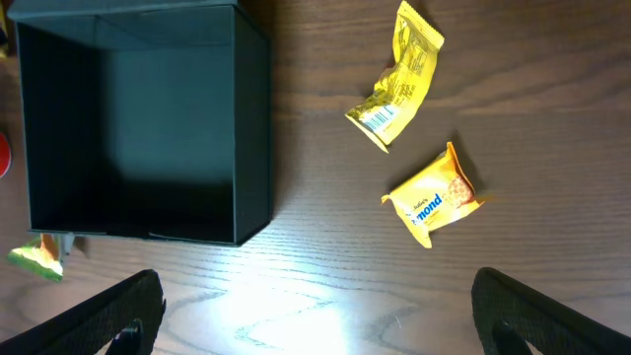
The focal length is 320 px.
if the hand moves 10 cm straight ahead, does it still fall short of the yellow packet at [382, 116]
Yes
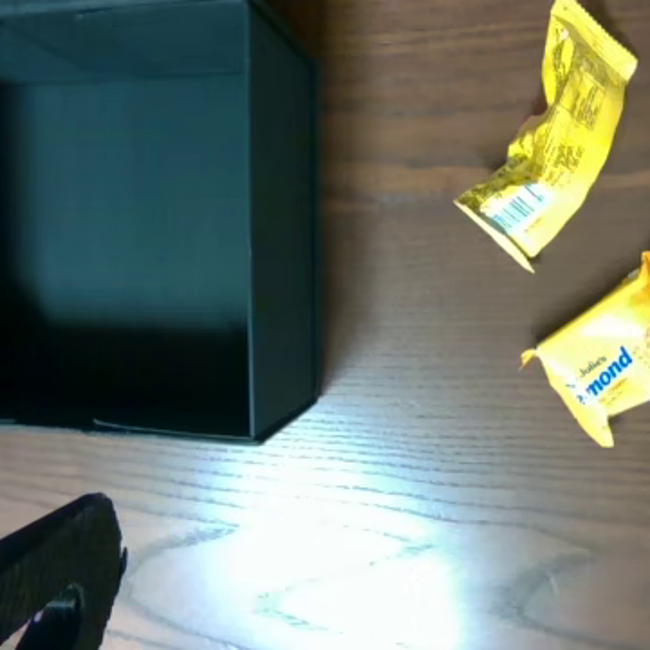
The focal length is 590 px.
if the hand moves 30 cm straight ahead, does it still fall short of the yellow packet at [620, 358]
No
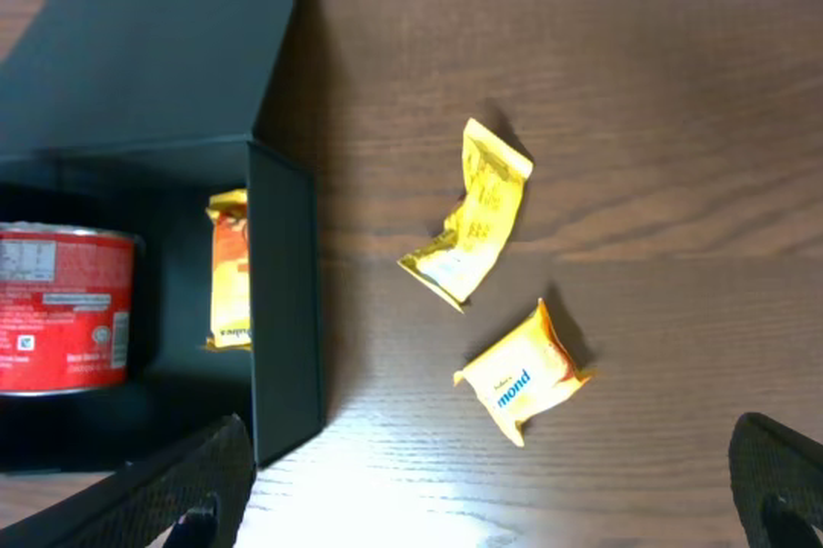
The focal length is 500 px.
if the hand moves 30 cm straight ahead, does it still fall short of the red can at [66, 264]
No
